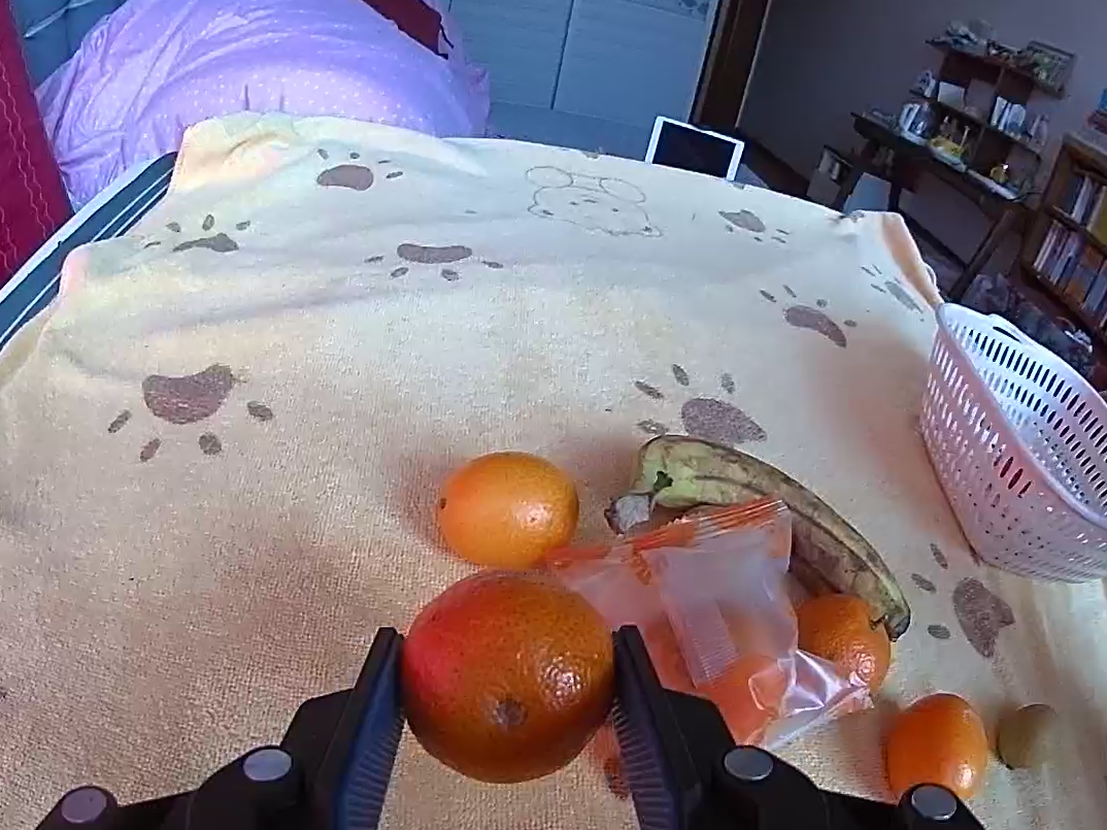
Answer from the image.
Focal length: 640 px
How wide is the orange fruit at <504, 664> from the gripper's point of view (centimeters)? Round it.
Roughly 4 cm.
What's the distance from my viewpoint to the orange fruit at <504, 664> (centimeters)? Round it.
It's 10 cm away.
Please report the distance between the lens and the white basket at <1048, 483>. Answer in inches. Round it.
7 in or so.
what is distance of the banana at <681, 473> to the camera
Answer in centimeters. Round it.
About 22 cm from the camera.
